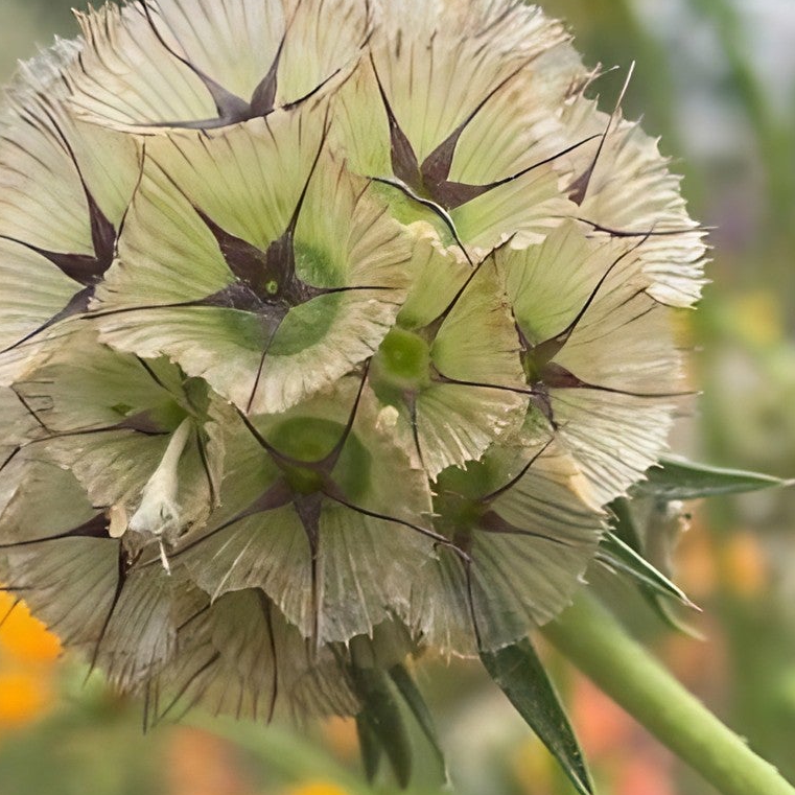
Set the gripper width for the papery seed pod globe: how wide is it? Tell me briefly.

I'd put it at 5.1 centimeters.

What's the camera depth reading for the papery seed pod globe? Tell me briefly.

Somewhere near 19.3 centimeters.

What's the distance to the dried papery floret located at 224,44 from the camera position? Tell me briefly.

I'd estimate 20.1 centimeters.

How far is the dried papery floret located at 224,44 from the papery seed pod globe located at 302,329? Tell me briefly.

Roughly 2.3 centimeters in a straight line.

